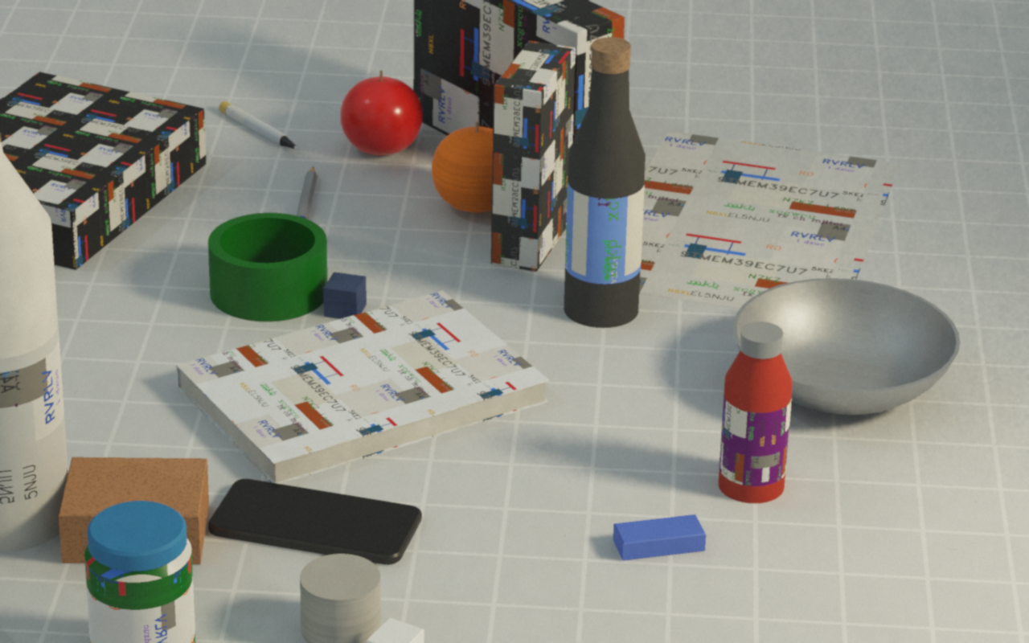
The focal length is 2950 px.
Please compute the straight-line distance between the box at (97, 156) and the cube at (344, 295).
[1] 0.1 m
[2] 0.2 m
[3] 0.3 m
[3] 0.3 m
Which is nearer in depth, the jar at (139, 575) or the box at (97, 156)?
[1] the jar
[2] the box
[1] the jar
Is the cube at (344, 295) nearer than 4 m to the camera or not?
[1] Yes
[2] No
[1] Yes
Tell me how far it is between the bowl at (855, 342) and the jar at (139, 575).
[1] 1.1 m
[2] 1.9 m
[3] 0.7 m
[3] 0.7 m
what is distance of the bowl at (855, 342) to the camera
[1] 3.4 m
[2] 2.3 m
[2] 2.3 m
